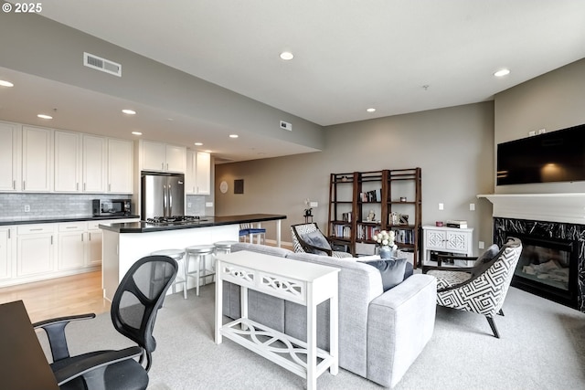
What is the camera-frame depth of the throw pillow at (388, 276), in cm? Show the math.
Opposite edges: (364, 262), (407, 262)
Physical size parallel to the image plane ≈ 34.4 cm
Size in the image = 407 − 364 = 43 px
Focal length ≈ 280 px
Depth = focal length × physical size ÷ size in the image = 280 × 34.4 ÷ 43 = 224.0 cm
